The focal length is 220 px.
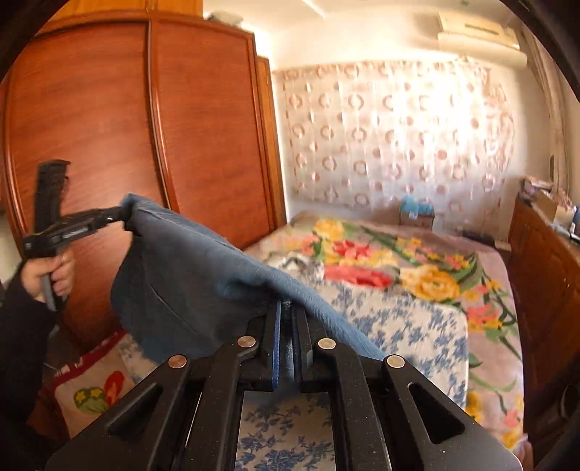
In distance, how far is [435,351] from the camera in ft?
1.017

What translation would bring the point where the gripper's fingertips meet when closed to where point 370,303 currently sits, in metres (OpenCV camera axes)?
(0.196, 0.105, 0.335)

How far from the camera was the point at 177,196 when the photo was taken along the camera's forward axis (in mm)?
942

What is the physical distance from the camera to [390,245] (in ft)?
3.869

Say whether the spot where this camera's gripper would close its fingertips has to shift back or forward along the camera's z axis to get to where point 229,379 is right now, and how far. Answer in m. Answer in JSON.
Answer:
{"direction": "back", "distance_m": 0.070}

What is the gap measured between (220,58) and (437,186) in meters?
1.924

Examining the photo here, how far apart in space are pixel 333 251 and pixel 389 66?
1.702 m

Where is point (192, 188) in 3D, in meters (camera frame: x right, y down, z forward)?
(-0.440, -0.252, 1.003)

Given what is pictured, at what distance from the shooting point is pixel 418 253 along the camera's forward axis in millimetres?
1077

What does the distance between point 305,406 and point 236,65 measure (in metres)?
1.517

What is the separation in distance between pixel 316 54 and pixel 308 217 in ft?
5.562

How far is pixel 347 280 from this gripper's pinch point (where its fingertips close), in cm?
88.8

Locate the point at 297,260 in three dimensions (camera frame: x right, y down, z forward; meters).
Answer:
(0.066, 0.097, 1.069)

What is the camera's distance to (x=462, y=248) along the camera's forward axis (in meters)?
1.017

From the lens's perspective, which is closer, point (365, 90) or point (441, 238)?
point (441, 238)

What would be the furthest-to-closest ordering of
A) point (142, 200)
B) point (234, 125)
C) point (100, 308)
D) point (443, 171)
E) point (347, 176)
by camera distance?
point (347, 176) → point (443, 171) → point (234, 125) → point (100, 308) → point (142, 200)

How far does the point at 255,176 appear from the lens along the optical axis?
1.360m

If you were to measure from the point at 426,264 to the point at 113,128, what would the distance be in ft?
5.203

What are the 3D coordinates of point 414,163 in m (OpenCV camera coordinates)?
(1.162, -0.677, 1.648)

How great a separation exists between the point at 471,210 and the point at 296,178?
6.014ft

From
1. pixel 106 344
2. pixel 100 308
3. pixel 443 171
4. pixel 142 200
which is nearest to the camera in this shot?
pixel 142 200

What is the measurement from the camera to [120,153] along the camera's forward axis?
0.686 meters

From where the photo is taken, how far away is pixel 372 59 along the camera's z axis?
1386 mm

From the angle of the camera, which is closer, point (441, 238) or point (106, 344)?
point (106, 344)

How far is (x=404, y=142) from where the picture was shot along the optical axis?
161.7 cm

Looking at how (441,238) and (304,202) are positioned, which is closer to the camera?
(441,238)

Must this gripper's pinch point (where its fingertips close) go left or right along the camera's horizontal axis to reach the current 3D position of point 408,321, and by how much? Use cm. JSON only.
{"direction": "right", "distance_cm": 26.1}
